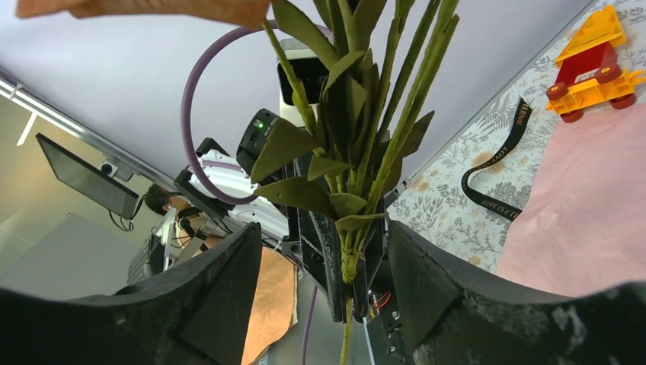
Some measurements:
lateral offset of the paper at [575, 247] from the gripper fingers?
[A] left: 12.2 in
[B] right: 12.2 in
[B] right: 12.2 in
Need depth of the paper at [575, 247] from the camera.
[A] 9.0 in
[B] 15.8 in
[B] 15.8 in
